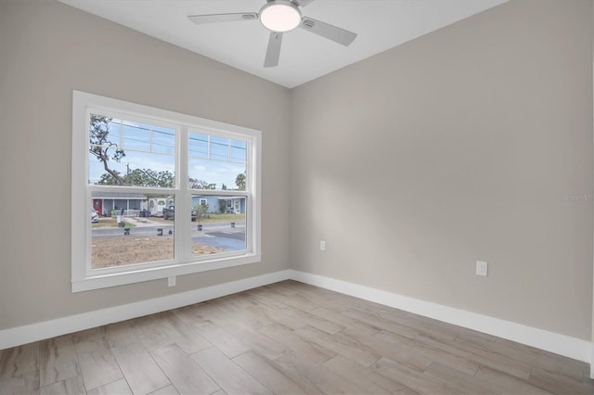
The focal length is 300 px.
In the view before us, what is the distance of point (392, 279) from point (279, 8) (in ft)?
8.93

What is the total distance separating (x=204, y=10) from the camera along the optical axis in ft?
8.50

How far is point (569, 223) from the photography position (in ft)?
7.23

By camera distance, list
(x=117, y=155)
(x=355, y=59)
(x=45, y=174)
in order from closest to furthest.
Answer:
(x=45, y=174)
(x=117, y=155)
(x=355, y=59)

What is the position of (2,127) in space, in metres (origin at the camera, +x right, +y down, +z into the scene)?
(-2.24, -0.53, 2.26)

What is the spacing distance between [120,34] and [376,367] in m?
3.59

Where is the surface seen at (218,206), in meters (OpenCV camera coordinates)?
(-0.98, 0.11, 3.70)

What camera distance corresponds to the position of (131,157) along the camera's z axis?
299cm

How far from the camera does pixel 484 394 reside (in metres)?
1.76

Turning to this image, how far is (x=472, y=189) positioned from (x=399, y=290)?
126 centimetres

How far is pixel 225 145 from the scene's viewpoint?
377 cm

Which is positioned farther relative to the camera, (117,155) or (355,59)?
(355,59)

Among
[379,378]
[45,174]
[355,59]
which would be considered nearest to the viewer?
[379,378]

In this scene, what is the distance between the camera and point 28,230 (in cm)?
236

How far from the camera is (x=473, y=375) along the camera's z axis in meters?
1.94

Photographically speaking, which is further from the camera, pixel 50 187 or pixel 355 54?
pixel 355 54

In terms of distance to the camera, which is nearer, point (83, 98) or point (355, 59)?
point (83, 98)

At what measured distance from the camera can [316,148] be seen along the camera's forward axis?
13.3ft

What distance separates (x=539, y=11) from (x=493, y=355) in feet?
8.76

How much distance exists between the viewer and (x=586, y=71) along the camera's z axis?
215 cm

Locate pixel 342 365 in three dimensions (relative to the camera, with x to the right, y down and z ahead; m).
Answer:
(0.31, 1.17, 2.07)

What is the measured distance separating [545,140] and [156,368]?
3.30 m

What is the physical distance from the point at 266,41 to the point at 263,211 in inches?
81.3
